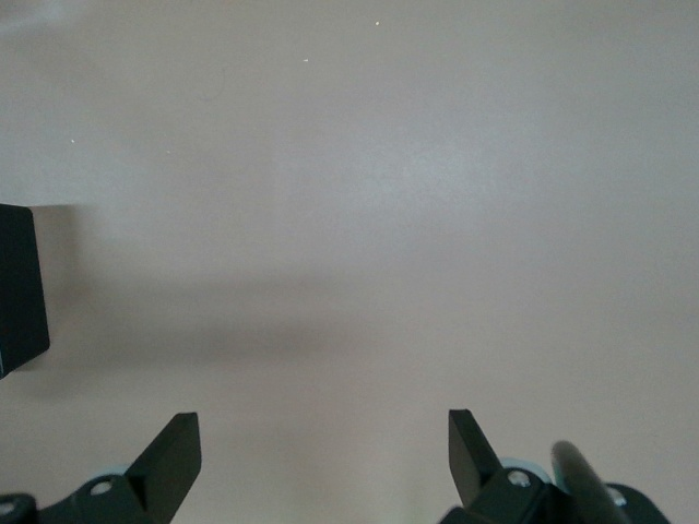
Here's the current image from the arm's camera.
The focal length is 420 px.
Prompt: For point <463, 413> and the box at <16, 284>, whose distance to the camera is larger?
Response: The box at <16, 284> is the more distant one.

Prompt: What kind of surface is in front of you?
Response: A smooth, plain grey-beige surface

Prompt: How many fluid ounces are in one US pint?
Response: There are 16 US fluid ounces in one US pint.

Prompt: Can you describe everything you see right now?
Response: I see a mostly empty, smooth, pale grey-beige surface with soft shadows and a few tiny light specks. A black, straight-edged object is partly in view at the left edge, and my dark gripper fingers show at the bottom.

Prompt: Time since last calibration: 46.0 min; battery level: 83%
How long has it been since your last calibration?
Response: 46.0 minutes

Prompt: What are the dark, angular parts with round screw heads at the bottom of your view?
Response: They look like the fingers of your gripper.

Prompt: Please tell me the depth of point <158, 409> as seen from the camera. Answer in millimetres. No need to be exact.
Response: About 664 mm.

